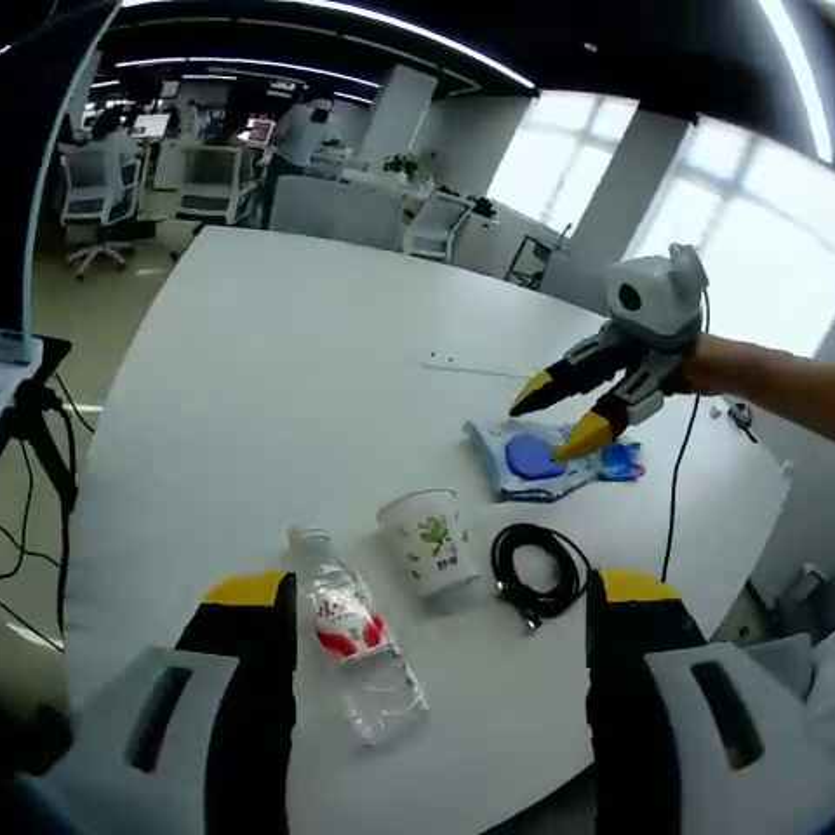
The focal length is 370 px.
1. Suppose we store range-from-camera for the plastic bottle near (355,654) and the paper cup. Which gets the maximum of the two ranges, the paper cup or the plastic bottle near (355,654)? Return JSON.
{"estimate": "the paper cup"}
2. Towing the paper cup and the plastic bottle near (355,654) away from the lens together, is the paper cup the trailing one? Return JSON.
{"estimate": "no"}
